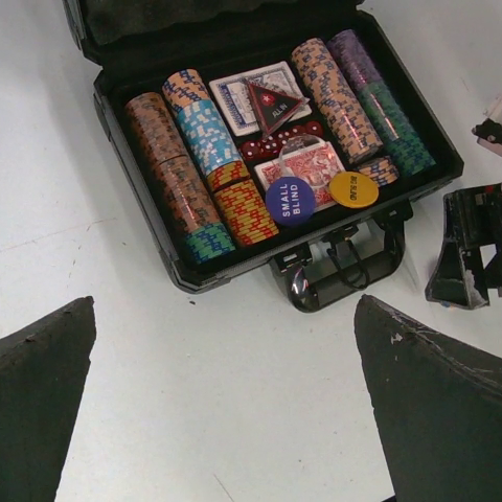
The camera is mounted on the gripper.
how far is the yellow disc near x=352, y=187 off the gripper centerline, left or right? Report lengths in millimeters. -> 123 to the right
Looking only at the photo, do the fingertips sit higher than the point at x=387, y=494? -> yes
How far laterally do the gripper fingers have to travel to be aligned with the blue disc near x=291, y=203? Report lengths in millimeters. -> 61 to the right
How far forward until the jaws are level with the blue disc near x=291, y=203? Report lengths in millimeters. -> 223
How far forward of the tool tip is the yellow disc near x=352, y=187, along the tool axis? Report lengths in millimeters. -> 246
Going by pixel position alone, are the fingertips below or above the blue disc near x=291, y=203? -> below
